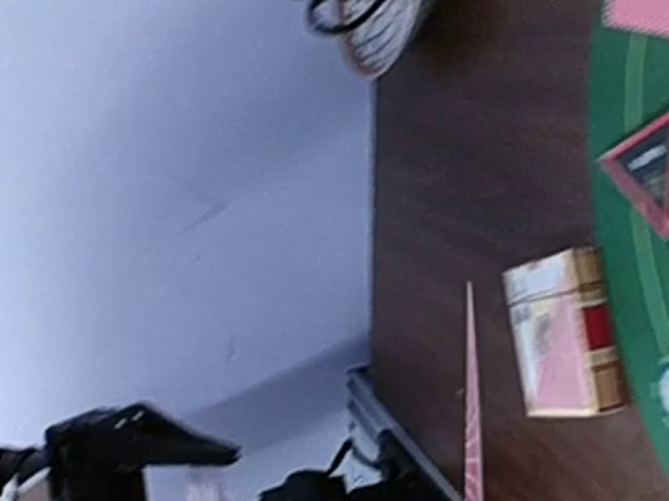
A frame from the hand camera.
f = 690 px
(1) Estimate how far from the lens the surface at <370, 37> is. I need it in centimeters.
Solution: 59.9 cm
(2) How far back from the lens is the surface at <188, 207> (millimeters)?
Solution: 703 mm
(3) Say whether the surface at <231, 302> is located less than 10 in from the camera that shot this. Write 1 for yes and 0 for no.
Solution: 0
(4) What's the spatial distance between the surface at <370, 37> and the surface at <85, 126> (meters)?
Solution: 0.292 m
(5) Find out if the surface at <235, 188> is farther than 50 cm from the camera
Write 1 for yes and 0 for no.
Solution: 1
